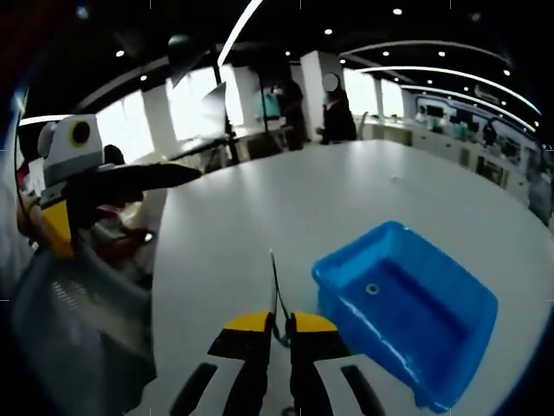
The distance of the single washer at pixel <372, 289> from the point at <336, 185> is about 284 mm.
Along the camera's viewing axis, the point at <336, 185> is 407 mm out.
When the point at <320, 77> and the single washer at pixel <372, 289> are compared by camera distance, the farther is the point at <320, 77>.
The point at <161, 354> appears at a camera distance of 127 mm.
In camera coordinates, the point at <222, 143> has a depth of 652 mm.
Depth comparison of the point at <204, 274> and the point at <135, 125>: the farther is the point at <135, 125>.
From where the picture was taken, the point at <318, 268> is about 146 mm away.
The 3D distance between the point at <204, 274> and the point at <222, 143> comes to 584 mm.
